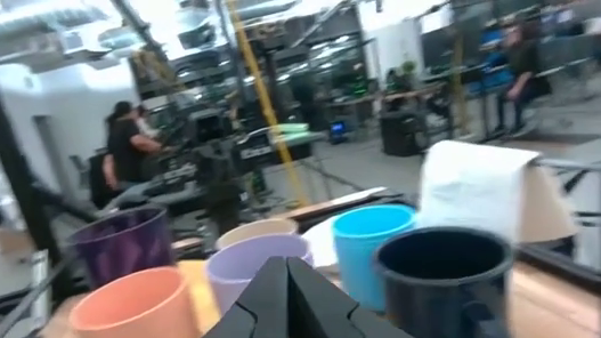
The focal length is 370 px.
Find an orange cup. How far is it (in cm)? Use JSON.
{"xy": [129, 329], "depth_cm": 21.6}
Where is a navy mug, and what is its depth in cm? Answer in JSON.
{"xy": [444, 264], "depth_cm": 33.0}
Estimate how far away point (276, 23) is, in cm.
526.4
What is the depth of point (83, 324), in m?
0.238
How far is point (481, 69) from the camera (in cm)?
467.9
